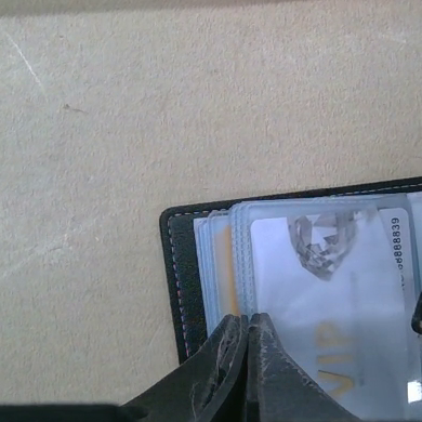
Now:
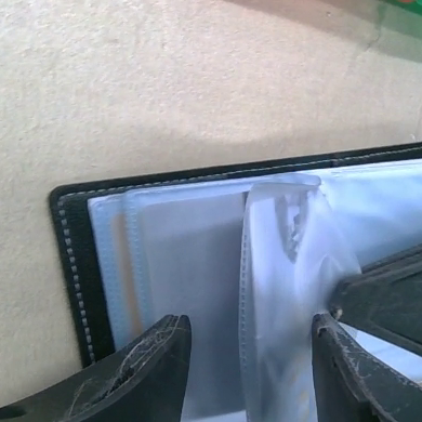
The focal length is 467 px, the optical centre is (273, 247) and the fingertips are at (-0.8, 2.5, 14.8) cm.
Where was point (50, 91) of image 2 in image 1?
[163, 129]
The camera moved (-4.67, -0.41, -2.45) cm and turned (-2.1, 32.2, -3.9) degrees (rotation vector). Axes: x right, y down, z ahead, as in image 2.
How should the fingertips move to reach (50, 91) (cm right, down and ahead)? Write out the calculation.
In image 1: (163, 129)
Lens distortion: small
Without the rotation = (163, 129) rotated by (2.1, -32.2, 3.9) degrees = (-191, 39)
Parallax in x = -191 - 50 = -241 px
Pixels from centre = -191 - 273 = -464 px
Depth = (focal length * move right - pixels from centre * move ahead) / parallax = (467 * (-4.67) - (-464) * (-2.45)) / (-241) = (-2180.89 - 1136.8) / (-241) = -3317.69 / (-241) = 13.8 cm
Right of the camera = (x - centre x) * depth / focal length = (50 - 273) * 13.8 / 467 = -6.6 cm
Down from the camera = (y - centre y) * depth / focal length = (91 - 247) * 13.8 / 467 = -4.6 cm
From the fingertips = (right, down, depth) - fingertips = (-6.6, -4.6, 13.8) - (-0.8, 2.5, 14.8) = (-5.8, -7.1, -1.0) cm
Between the fingers? no
